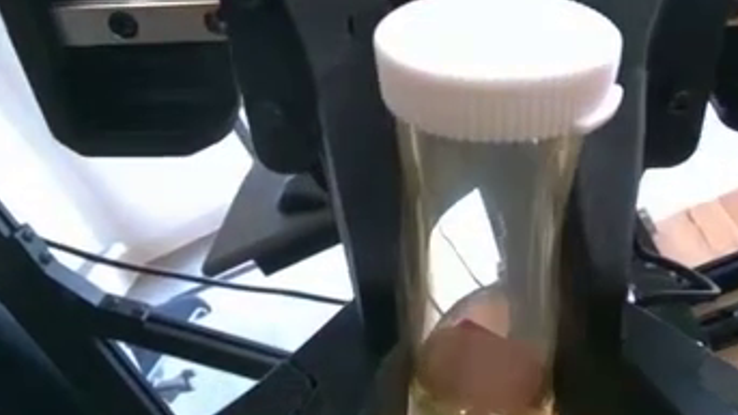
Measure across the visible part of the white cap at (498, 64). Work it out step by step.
True size: about 2.5 cm
Edges: (377, 64), (618, 64)
Apparent size = 618 - 377 = 241 px
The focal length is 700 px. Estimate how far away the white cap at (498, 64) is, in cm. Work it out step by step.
Distance = focal length * true size / apparent size = 700 * 2.5 / 241 = 7.3 cm
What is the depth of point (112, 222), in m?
3.54
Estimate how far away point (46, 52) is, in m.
0.15
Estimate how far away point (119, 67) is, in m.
0.15
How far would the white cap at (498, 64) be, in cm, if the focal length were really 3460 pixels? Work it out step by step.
Distance = focal length * true size / apparent size = 3460 * 2.5 / 241 = 35.9 cm
